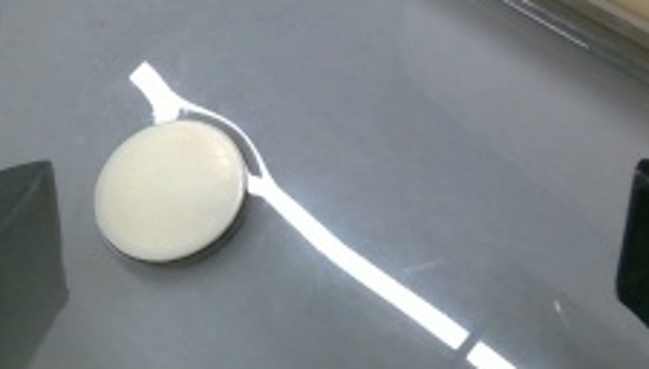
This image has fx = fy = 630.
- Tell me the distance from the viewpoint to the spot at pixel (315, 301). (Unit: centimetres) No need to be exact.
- around 13 centimetres
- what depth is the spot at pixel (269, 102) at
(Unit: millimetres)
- around 155 millimetres
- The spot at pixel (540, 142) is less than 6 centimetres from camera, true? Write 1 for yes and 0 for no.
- 0
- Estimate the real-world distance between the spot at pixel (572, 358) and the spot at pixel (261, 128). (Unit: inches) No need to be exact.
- around 3 inches
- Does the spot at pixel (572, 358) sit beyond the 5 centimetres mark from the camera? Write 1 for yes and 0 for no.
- 1
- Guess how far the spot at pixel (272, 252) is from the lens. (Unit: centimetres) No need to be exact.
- around 14 centimetres
